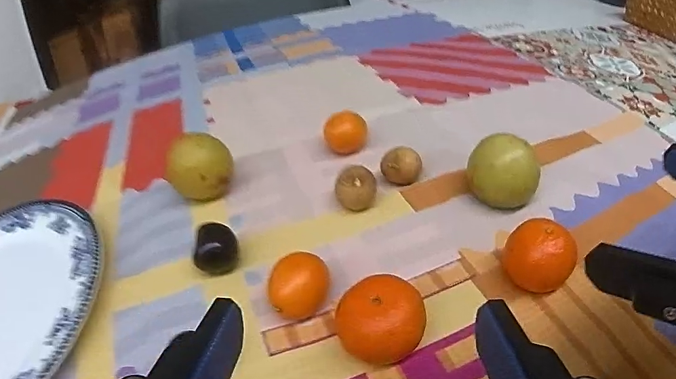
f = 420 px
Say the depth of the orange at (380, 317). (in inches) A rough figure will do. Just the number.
7
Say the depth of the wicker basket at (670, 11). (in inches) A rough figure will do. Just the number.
22
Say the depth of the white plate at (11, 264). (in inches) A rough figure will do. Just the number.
9
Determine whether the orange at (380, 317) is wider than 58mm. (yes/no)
no
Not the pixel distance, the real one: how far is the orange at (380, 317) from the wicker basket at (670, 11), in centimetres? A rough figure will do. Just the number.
81
